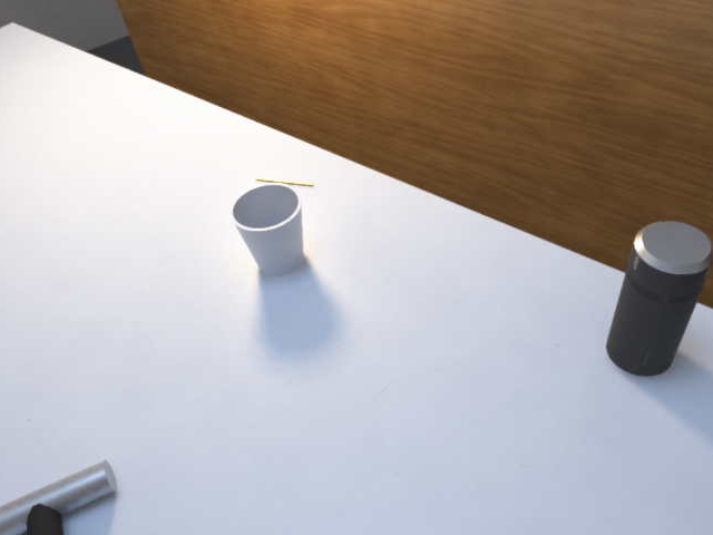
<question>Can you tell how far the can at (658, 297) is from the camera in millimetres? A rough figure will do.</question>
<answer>About 463 mm.</answer>
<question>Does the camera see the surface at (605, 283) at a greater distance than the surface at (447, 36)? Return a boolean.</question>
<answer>false</answer>
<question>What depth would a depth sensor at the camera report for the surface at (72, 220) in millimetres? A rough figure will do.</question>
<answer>Close to 775 mm.</answer>
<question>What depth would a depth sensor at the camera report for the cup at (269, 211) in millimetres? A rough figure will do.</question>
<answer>It's roughly 674 mm from the lens.</answer>
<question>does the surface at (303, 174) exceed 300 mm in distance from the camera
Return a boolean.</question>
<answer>true</answer>
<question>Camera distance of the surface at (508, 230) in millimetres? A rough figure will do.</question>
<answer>Close to 675 mm.</answer>
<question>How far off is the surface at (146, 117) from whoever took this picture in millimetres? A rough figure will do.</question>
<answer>Looks like 924 mm.</answer>
